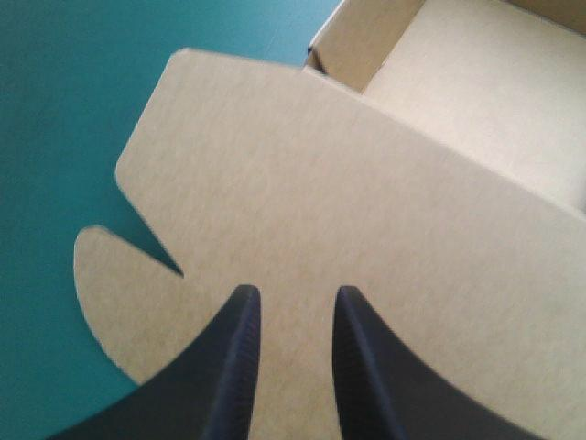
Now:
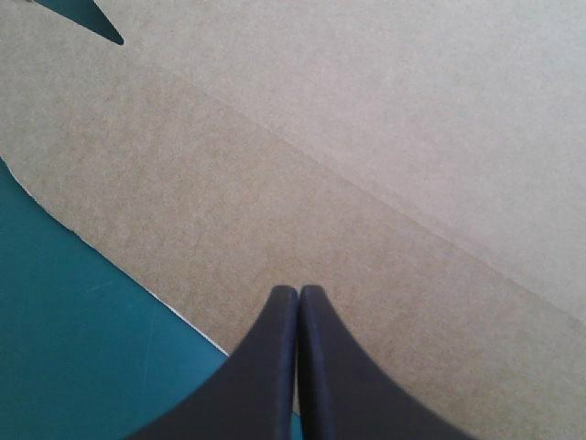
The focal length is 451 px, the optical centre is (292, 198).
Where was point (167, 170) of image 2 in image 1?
hidden
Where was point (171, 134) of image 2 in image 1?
hidden
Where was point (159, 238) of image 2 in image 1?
hidden
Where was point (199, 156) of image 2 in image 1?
hidden
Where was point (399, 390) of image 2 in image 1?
on the gripper
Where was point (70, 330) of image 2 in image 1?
out of view
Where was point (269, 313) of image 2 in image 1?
on the gripper
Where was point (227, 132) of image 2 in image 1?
hidden
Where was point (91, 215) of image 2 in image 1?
hidden
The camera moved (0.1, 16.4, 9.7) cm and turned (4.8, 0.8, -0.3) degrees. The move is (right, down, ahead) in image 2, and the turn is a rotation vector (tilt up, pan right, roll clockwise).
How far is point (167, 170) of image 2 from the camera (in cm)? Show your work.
Match in image 1: hidden, so can't triangulate
Depth by eye: about 24.0 cm
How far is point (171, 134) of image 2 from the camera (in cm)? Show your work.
Match in image 1: hidden, so can't triangulate
Depth by eye: about 24.9 cm
